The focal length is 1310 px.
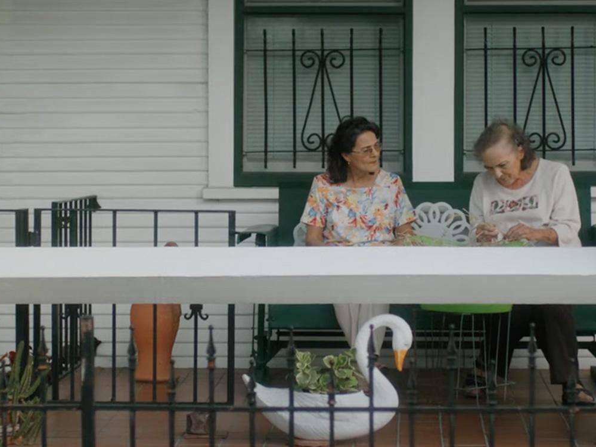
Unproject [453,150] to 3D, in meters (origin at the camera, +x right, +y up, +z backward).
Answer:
(0.86, 0.41, -7.27)

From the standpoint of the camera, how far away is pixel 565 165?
269 inches

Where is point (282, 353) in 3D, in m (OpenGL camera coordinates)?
(-0.09, -0.73, -7.36)

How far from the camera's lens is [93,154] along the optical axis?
7.44 m

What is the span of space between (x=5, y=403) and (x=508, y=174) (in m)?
2.90

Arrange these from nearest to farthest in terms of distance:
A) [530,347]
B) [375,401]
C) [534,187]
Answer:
[530,347] → [375,401] → [534,187]

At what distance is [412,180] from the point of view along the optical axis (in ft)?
23.8

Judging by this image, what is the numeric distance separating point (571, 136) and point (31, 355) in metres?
3.21

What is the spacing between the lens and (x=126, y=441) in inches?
222

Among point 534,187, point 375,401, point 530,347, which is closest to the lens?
point 530,347

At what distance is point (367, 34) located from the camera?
7376 millimetres

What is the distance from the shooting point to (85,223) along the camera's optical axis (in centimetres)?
690

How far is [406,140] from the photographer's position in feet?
23.9

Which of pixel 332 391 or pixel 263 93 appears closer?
pixel 332 391

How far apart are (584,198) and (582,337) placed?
0.82 meters

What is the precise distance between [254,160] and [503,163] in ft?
5.54

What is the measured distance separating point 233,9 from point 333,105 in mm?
772

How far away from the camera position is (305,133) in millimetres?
7415

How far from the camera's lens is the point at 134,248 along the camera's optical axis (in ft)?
17.6

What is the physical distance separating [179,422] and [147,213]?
1.76 meters

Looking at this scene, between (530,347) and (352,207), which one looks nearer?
(530,347)

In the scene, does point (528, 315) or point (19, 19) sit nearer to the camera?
point (528, 315)

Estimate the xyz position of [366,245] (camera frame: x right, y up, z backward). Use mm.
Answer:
(331, -109, -6353)
